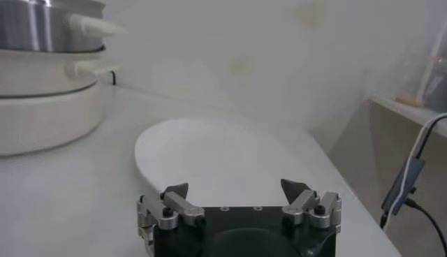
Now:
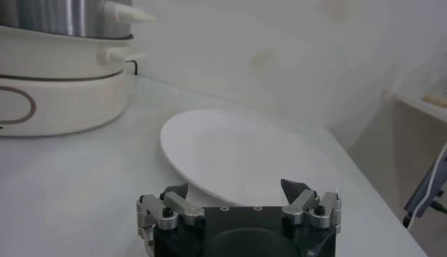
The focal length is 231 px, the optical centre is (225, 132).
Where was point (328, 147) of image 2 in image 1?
[308, 150]
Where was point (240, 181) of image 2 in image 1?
[218, 190]
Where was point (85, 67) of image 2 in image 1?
[54, 82]
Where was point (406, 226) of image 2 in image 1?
[382, 226]
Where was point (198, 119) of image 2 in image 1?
[177, 128]
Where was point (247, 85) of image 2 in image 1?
[227, 92]
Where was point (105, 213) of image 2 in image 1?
[75, 233]
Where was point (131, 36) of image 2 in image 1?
[103, 48]
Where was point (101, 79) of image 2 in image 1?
[72, 94]
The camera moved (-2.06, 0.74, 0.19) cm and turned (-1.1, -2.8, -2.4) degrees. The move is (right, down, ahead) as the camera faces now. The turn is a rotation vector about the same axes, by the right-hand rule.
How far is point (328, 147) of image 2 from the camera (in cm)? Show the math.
Same point in image 1: (308, 150)
Lens distortion: small
With the camera's turn undone = (308, 150) rotated by (1.1, 2.8, 2.4) degrees = (320, 150)
Parallax in x = 320 - 328 = -8 px, too small to triangulate
Depth ≈ 57.6 cm
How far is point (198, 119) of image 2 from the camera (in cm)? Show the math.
Same point in image 1: (177, 128)
Lens distortion: small
With the camera's turn undone = (177, 128) rotated by (1.1, 2.8, 2.4) degrees = (189, 122)
Parallax in x = 189 - 198 = -9 px, too small to triangulate
Depth ≈ 48.6 cm
